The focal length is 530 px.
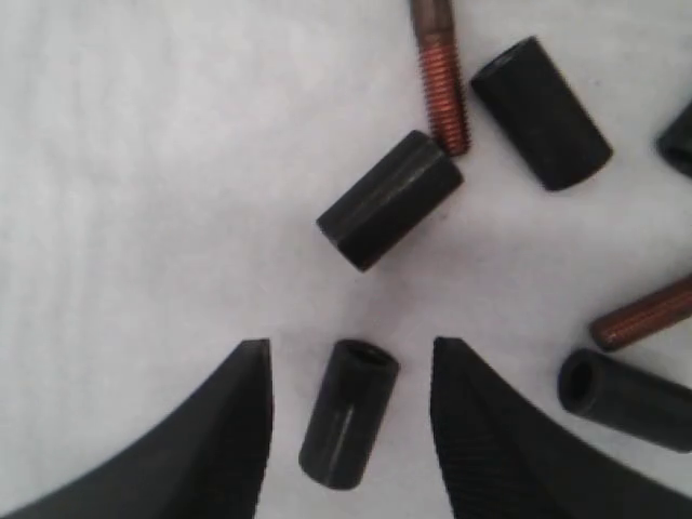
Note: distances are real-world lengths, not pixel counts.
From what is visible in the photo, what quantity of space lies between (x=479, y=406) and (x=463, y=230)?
57mm

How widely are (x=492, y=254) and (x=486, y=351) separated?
2.6 cm

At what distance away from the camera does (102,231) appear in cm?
13.3

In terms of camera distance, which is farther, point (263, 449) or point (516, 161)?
point (516, 161)

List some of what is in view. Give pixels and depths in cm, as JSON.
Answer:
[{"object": "bolt", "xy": [440, 75], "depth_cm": 12.5}, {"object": "white sheet", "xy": [130, 163], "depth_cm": 13.1}]

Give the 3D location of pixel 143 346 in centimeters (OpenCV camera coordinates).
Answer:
(-5.3, 2.9, 13.9)

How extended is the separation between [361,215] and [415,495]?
82 mm

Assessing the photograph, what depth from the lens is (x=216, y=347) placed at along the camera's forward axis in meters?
0.140

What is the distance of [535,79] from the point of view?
0.118 meters

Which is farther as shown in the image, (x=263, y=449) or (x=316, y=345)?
(x=316, y=345)

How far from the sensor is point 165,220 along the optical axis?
0.437ft

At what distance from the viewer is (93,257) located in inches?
5.30

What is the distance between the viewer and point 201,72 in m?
0.127

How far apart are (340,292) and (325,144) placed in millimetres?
38

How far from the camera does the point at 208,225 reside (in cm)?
13.4

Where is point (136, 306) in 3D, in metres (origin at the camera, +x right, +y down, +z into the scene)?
(-0.054, 0.018, 0.137)

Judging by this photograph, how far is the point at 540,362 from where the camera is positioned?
5.61 inches
